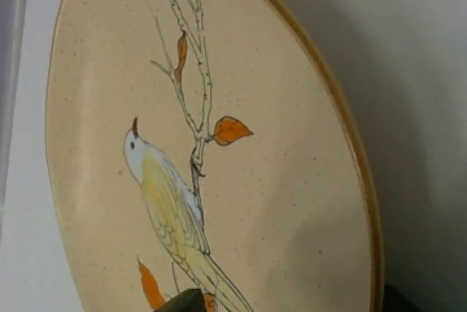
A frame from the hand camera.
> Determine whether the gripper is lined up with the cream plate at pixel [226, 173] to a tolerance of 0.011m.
no
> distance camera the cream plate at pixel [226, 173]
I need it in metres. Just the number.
0.173
